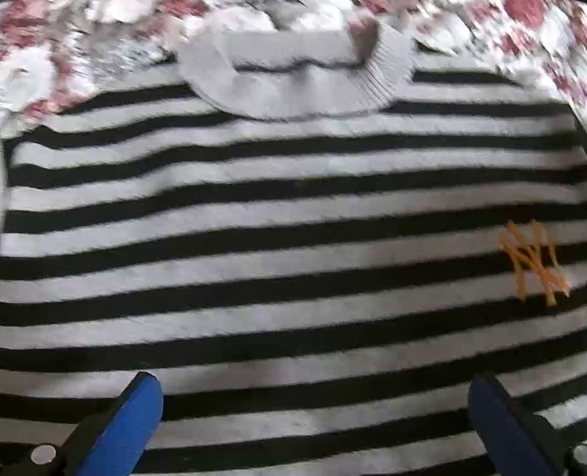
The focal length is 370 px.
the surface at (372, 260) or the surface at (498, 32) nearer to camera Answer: The surface at (372, 260)
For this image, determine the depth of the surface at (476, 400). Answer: Roughly 95 millimeters
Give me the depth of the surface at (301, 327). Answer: Roughly 172 millimeters
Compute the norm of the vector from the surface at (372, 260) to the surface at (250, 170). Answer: Roughly 82 millimeters
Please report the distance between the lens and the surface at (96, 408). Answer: Roughly 151 millimeters
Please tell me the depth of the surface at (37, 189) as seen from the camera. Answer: Roughly 183 millimeters
